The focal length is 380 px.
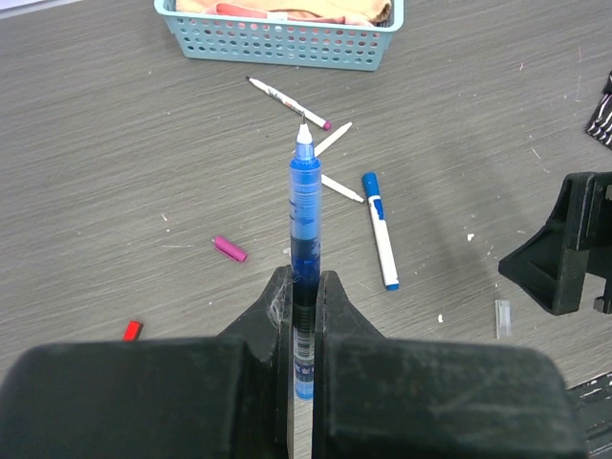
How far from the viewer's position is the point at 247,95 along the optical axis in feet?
1.644

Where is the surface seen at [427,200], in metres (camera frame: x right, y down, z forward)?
(0.150, -0.039, 0.463)

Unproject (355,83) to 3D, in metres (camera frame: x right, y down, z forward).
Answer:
(0.066, -0.202, 0.510)

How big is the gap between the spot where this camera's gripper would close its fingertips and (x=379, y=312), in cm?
29.5

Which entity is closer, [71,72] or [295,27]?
[295,27]

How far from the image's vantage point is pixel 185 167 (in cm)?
46.9

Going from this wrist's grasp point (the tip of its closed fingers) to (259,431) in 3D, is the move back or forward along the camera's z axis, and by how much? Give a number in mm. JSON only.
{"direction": "back", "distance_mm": 95}

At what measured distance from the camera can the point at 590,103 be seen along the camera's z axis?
51.0 cm

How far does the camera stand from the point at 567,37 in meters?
0.542

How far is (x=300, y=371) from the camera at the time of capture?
5.57 inches

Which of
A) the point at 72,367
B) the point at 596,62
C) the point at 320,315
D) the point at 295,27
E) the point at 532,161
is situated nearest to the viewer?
the point at 72,367

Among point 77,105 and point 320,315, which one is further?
point 77,105

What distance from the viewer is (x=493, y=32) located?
0.542 metres

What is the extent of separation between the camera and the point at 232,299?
0.423 metres

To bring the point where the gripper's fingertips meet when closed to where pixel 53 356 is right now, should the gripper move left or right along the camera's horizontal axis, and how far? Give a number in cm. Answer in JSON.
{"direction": "left", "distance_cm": 2.1}

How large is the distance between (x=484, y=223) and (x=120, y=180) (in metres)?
0.452

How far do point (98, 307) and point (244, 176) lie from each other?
0.224 metres

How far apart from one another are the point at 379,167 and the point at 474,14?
0.981 ft

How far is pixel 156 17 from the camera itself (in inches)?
21.13

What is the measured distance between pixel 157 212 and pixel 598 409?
0.536 meters

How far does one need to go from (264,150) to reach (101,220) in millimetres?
214

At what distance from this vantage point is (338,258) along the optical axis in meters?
0.439

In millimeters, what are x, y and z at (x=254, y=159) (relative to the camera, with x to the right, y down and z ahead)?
(-65, -91, 474)

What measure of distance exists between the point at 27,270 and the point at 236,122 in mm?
303

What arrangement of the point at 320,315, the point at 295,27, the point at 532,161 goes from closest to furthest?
the point at 320,315
the point at 295,27
the point at 532,161

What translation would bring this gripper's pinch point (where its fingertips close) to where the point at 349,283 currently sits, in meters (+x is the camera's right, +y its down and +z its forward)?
(0.052, 0.043, 0.282)
